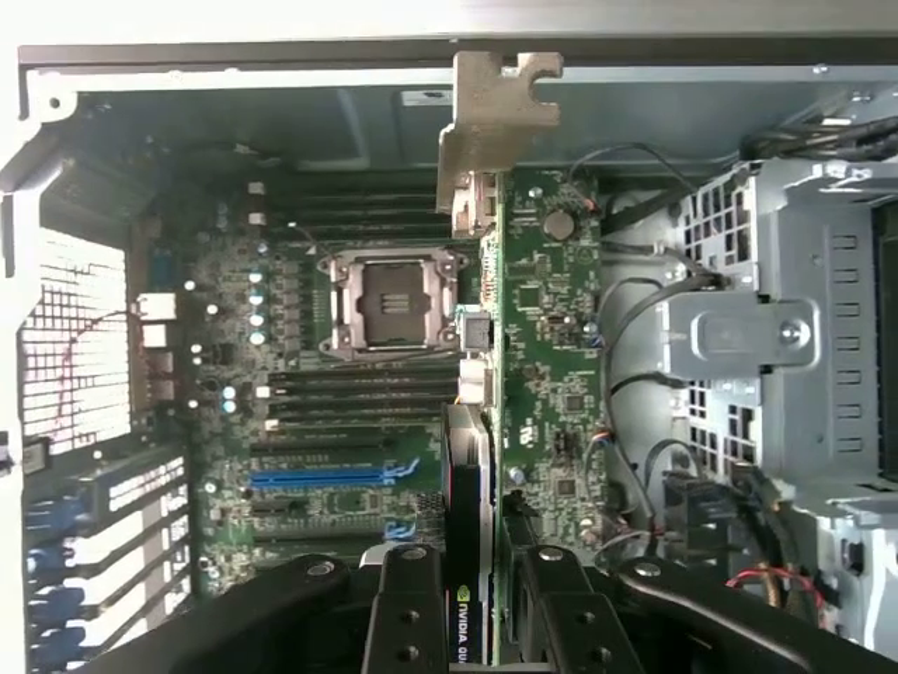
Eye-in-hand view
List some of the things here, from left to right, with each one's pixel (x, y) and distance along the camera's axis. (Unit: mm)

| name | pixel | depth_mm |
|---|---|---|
| green motherboard | [299, 448] | 373 |
| black RAM slot | [320, 221] | 375 |
| black RAM slot | [330, 403] | 374 |
| blue PCIe slot | [368, 476] | 374 |
| black RAM slot | [410, 410] | 375 |
| black RAM slot | [442, 385] | 375 |
| black RAM slot | [449, 367] | 377 |
| black cable | [611, 444] | 386 |
| black cable | [627, 216] | 397 |
| black cable | [646, 250] | 396 |
| black cable | [654, 454] | 367 |
| black cable | [660, 378] | 390 |
| black cable | [706, 280] | 322 |
| red cable | [737, 580] | 303 |
| black cable | [877, 139] | 278 |

